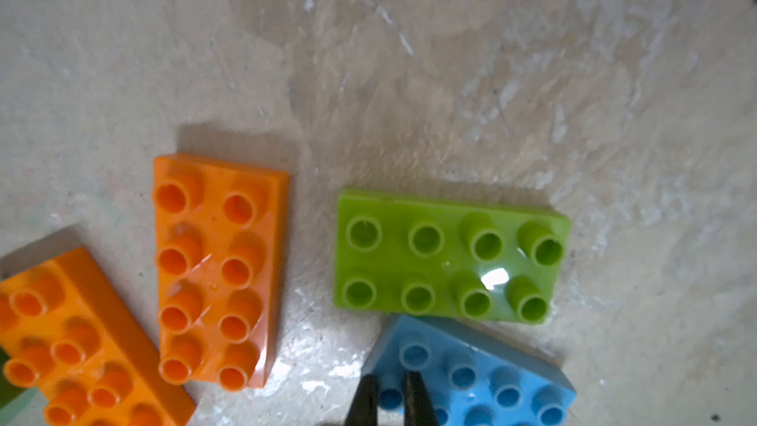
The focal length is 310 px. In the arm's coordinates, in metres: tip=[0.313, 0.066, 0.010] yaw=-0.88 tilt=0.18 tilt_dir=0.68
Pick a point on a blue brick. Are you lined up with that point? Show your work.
Blue brick: pixel (502, 397)
Spot straight below the gripper: (388, 389)
Error right in the picture ≈ 0.035 m
Error up in the picture ≈ 0.000 m
Picture right, in the arm's axes = (cos(yaw), sin(yaw)) = (cos(-0.88), sin(-0.88)) = (0.637, -0.771)
Picture up, in the arm's axes = (-sin(yaw), cos(yaw)) = (0.771, 0.637)
Move = error right × picture right + error up × picture up = 0.035 × (0.637, -0.771) + 0.000 × (0.771, 0.637) = (0.022, -0.027) m
Target = tip + move = (0.313, 0.066) + (0.022, -0.027) = (0.335, 0.039) m
Length of the move = √(0.022² + (-0.027)²) = 0.035 m
Lined up (within 0.02 m)? 0.035 ≥ 0.02, so no
